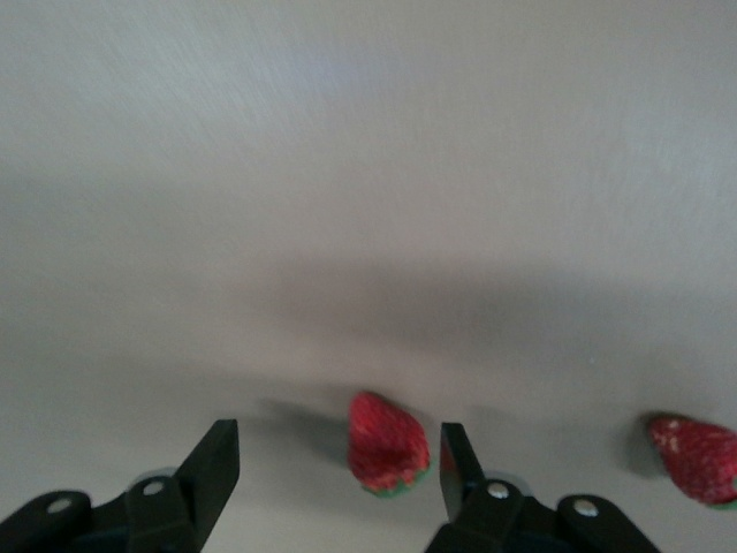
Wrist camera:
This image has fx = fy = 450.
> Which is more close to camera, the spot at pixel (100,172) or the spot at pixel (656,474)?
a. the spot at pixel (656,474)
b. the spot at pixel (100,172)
b
